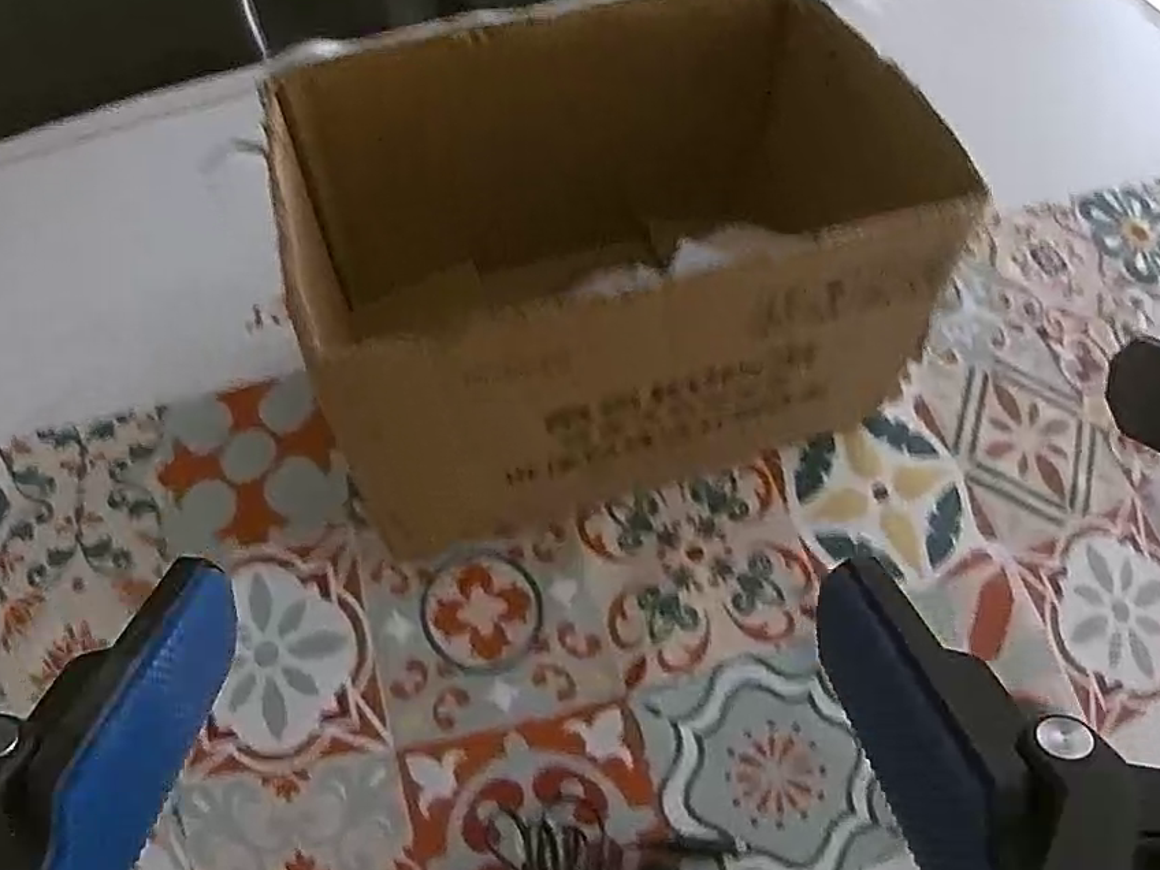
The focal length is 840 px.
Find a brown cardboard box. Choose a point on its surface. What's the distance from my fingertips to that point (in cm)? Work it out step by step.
Where the fingertips would meet: pixel (524, 562), depth ≈ 13.1 cm
Brown cardboard box: pixel (454, 175), depth ≈ 37.7 cm
Ahead = object depth − fingertip depth = 37.7 − 13.1 = 24.6 cm
Right of the fingertips ≈ -3.2 cm
Down from the fingertips ≈ -11.1 cm
Straight-line distance = √(ahead² + right² + down²) = √(24.6² + (-3.2)² + (-11.1)²) = 27.2 cm
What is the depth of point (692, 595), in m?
0.334
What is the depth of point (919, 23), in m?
0.594
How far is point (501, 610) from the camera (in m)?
0.336
